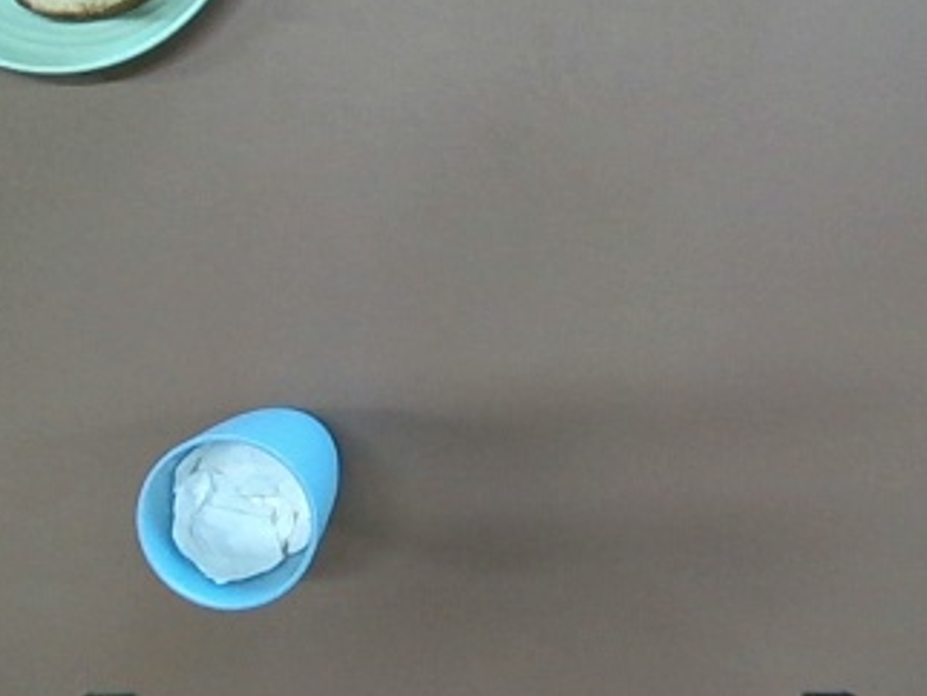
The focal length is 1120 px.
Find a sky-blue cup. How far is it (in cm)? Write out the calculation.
Position in the image: (289, 435)
Opposite edges: (205, 431), (285, 590)
Apparent size = √((285 − 205)² + (590 − 431)²) = 178 px
Actual size ≈ 8.0 cm
Distance = focal length × actual size ÷ apparent size = 1120 × 8.0 ÷ 178 = 50.3 cm
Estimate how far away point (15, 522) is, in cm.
59.4
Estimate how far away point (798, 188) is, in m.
0.56
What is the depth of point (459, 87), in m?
0.56
